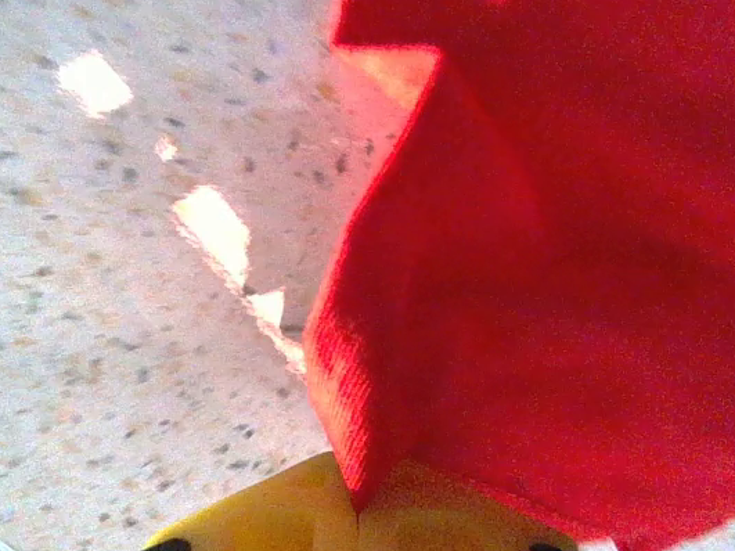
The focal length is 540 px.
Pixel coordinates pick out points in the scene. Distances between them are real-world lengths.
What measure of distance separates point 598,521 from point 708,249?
6.2 centimetres

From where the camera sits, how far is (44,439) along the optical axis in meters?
0.12

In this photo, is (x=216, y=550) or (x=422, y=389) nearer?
(x=216, y=550)

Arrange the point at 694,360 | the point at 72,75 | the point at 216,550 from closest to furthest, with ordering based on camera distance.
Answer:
the point at 216,550 < the point at 72,75 < the point at 694,360

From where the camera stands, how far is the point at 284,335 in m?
0.10

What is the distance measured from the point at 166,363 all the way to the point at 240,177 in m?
0.04

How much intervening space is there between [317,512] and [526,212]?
0.189 feet

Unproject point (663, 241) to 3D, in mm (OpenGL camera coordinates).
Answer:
(51, 6, -94)

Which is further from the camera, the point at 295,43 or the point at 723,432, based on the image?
the point at 723,432

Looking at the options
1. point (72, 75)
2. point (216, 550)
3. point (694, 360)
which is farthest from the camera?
point (694, 360)

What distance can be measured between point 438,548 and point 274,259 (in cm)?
5.4

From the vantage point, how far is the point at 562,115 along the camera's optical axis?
8.4 centimetres

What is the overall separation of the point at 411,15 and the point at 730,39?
0.152 feet

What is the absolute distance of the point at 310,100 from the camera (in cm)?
8.4

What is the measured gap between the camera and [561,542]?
6.3 centimetres

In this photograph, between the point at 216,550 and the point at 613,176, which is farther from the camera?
the point at 613,176

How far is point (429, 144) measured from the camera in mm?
85

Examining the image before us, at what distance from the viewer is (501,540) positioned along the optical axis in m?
0.06

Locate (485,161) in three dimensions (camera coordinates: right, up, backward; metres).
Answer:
(0.019, 0.018, -0.087)

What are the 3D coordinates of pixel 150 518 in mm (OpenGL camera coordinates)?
(-53, -60, -129)

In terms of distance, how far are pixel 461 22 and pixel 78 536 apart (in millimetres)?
146

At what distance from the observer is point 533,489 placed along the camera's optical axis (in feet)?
0.37

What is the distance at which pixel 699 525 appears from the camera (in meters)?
0.12
